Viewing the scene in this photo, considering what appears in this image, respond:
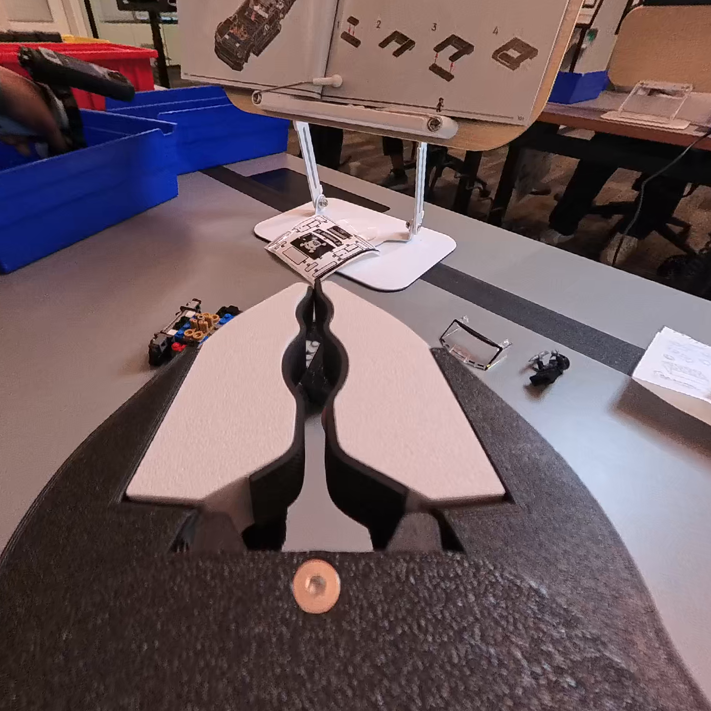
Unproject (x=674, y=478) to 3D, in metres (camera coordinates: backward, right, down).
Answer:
(-0.281, 0.198, 0.074)

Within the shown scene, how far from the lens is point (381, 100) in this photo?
333mm

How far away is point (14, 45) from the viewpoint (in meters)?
0.71

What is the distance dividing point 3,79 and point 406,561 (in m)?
0.57

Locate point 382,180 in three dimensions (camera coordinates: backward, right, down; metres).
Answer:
(-2.538, 0.170, -1.189)

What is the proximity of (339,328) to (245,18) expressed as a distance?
414 millimetres

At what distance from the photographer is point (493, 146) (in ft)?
1.08

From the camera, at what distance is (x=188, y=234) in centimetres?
46.6

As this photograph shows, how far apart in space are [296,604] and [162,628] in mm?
16

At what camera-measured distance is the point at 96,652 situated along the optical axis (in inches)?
1.79

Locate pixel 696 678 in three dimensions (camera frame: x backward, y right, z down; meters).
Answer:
(-0.205, 0.146, 0.137)

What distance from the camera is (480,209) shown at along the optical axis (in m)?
2.39

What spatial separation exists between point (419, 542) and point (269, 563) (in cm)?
2.2

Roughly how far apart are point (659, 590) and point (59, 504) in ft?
0.91

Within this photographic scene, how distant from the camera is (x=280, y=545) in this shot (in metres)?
0.22

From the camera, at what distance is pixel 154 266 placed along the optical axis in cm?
40.7

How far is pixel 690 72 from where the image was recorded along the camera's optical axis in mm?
1220

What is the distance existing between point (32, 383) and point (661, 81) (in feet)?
5.98
